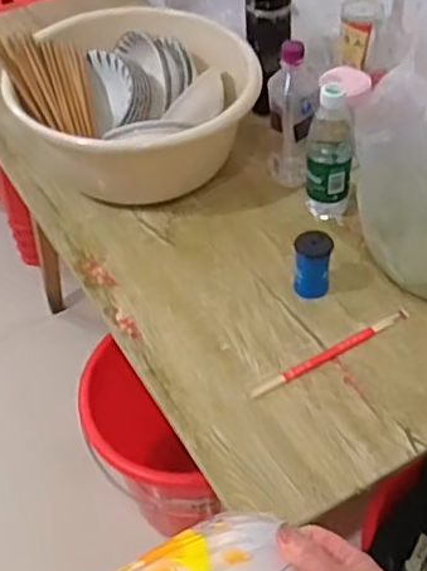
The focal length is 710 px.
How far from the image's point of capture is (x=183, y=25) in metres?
1.127

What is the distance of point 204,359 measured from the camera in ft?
2.842

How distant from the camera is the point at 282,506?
728mm

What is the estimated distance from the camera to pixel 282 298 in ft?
3.056

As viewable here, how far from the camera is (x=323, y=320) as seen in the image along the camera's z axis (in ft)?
2.957

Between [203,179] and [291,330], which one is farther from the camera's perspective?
[203,179]

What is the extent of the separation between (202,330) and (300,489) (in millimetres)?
250

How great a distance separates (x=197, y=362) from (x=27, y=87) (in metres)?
0.485

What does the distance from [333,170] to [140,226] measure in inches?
11.09

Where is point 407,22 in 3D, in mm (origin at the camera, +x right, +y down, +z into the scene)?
(298, -400, 1126)

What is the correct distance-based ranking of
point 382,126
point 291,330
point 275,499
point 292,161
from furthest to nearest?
1. point 292,161
2. point 291,330
3. point 382,126
4. point 275,499

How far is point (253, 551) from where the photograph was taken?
440mm

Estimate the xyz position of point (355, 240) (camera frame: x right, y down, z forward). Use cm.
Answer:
(19.7, -6.2, 99.1)

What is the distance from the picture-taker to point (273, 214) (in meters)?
1.041

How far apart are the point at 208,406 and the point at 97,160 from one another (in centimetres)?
42.2

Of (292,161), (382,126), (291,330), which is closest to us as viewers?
(382,126)

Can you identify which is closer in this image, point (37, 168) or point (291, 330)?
point (291, 330)

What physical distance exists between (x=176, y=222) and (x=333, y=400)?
0.371 meters

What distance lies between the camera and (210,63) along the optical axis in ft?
3.696

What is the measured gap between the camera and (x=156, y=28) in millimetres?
1138

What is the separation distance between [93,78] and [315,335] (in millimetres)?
531

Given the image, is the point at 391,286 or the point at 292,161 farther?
the point at 292,161

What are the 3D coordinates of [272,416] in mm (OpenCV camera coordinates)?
(68, 150, 803)
